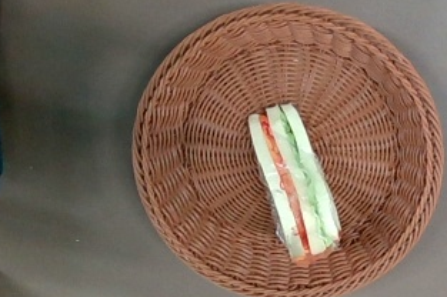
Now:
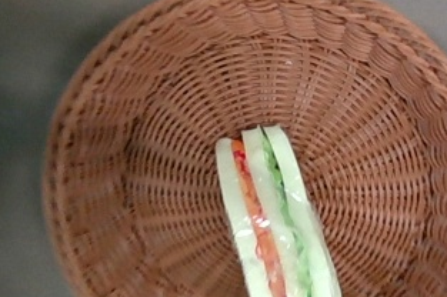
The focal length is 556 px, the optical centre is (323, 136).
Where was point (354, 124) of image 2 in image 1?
[342, 101]
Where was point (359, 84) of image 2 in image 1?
[344, 73]
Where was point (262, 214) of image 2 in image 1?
[282, 162]
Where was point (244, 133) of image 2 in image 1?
[268, 110]
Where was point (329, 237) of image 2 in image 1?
[328, 180]
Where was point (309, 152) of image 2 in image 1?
[312, 121]
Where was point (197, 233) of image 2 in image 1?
[236, 183]
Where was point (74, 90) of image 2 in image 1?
[154, 85]
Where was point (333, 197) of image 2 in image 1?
[330, 152]
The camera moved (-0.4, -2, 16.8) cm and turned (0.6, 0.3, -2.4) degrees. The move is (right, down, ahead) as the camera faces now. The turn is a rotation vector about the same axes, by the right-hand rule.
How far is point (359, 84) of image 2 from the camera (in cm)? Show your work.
Same point in image 1: (344, 73)
Lens distortion: small
Corrected for the turn = (344, 73) rotated by (-0.6, -0.3, 2.4) degrees = (344, 80)
Disparity in x = 344 − 359 = -15 px
Pixels from centre = 344 − 323 = 21 px
Depth = (focal length × move right − pixels from centre × move ahead) ÷ disparity = (556 × (-0.4) − 21 × 16.8) ÷ (-15) = (-222.4 − 352.8) ÷ (-15) = -575.2 ÷ (-15) = 38.3 cm
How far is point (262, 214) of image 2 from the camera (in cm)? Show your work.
Same point in image 1: (282, 162)
Lens distortion: small
Corrected for the turn = (282, 162) rotated by (-0.6, -0.3, 2.4) degrees = (278, 166)
Disparity in y = 166 − 214 = -48 px
Pixels from centre = 166 − 136 = 30 px
Depth = (focal length × move down − pixels from centre × move ahead) ÷ disparity = (556 × (-2) − 30 × 16.8) ÷ (-48) = (-1112 − 504) ÷ (-48) = -1616 ÷ (-48) = 33.7 cm
